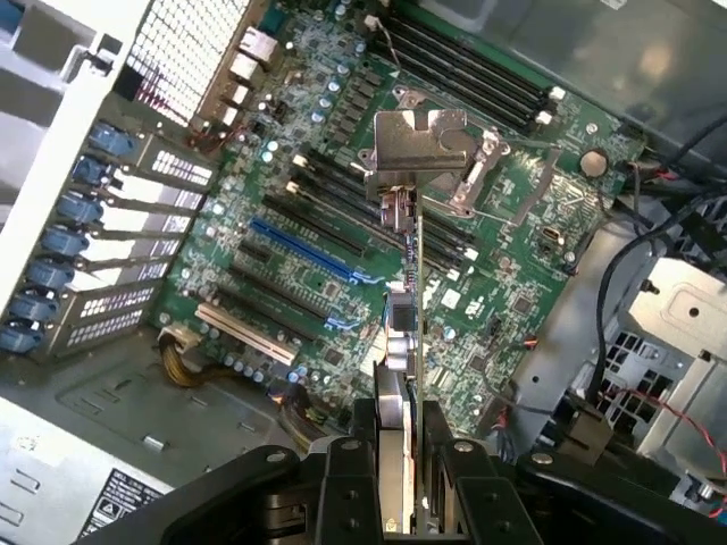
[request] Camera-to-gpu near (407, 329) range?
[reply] around 5.6 inches
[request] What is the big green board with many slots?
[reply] A computer motherboard
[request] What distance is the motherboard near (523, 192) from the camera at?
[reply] around 13.7 inches
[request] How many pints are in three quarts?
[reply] There are six pints in three quarts.
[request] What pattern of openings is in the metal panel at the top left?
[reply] Mesh
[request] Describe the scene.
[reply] A black gripper holds an expansion card, seen edge-on, above the inside of an open computer case. Below it is a green motherboard with black, blue and cream slots. Cables and metal case panels surround the board.
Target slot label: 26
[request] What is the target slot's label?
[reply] The target slot's label is 26.
